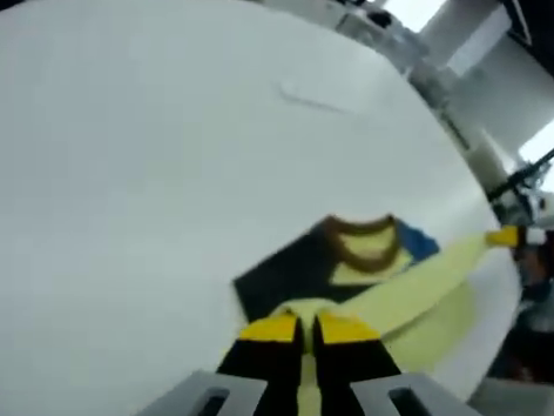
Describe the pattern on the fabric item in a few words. Color blocks of yellow, black and blue
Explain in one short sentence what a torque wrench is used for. It tightens bolts or nuts to a set torque.
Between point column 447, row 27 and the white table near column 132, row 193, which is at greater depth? point column 447, row 27
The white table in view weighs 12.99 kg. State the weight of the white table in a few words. 12.99 kg
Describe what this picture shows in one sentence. A gripper with yellow-tipped jaws is at a yellow, black and blue shirt on a rounded white table, with another yellow-tipped tool at the right and a blurry room behind.
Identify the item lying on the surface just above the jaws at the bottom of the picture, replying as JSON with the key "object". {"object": "shirt"}
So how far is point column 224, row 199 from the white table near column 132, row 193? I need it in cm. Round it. 9
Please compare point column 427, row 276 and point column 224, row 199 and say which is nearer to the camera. point column 427, row 276
